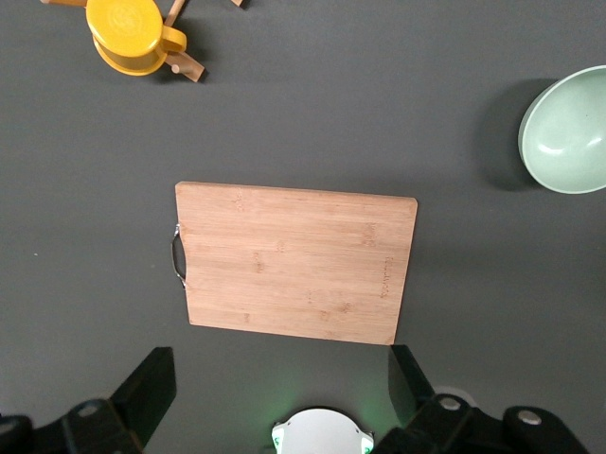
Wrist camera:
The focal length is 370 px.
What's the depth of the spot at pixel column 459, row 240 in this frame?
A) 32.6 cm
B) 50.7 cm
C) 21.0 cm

B)

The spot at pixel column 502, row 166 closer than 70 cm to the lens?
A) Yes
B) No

A)

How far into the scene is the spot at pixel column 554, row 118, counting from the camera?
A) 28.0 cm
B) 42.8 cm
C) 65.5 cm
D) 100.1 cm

B)

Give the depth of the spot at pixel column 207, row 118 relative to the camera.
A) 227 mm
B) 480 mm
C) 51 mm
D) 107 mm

B)

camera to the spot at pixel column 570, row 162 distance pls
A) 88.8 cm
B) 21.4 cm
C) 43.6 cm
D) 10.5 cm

C)

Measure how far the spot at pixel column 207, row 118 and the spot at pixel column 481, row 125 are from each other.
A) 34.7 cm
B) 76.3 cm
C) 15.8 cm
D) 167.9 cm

A)

